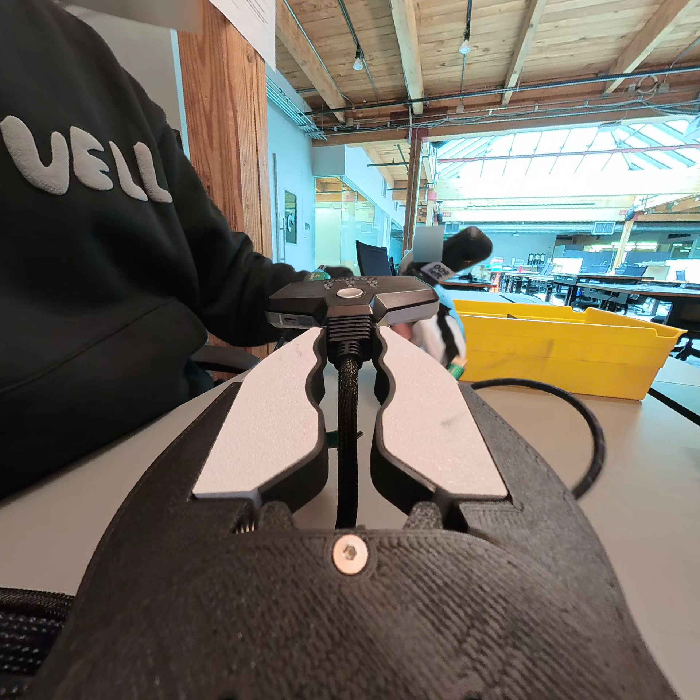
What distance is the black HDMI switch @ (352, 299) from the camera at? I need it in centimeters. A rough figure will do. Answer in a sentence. That's 16 centimeters.
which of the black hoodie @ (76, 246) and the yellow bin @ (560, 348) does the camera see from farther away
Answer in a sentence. The yellow bin is more distant.
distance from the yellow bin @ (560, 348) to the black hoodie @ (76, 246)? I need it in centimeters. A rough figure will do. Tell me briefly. Approximately 54 centimeters.
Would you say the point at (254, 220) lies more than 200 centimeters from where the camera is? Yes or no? no
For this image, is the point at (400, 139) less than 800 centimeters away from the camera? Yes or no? yes
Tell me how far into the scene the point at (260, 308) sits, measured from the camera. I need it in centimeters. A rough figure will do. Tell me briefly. Approximately 44 centimeters.
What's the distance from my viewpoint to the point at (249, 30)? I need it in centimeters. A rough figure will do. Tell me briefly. About 81 centimeters from the camera.
